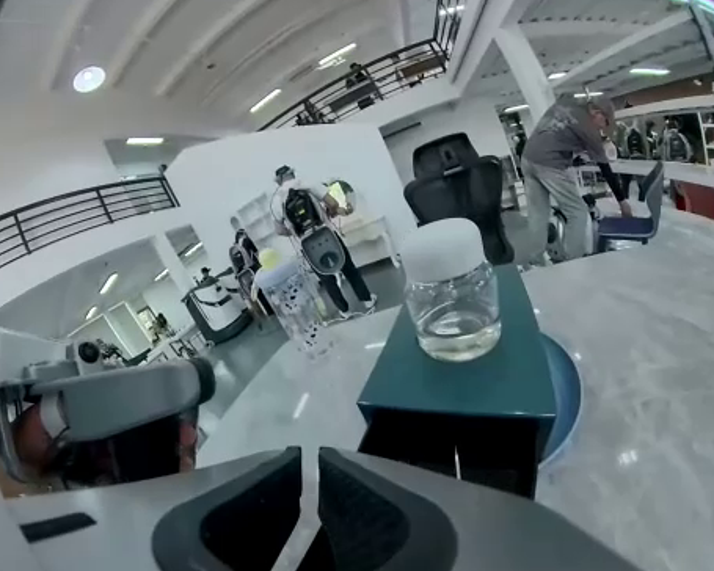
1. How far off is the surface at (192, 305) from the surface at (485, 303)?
14.3 ft
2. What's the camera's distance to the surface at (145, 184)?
11.3 ft
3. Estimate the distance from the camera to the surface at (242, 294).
12.0 ft
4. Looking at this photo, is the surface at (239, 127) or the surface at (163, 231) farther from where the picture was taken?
the surface at (239, 127)
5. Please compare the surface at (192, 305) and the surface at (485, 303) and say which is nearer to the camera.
the surface at (485, 303)
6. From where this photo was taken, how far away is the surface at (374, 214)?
12.3 ft
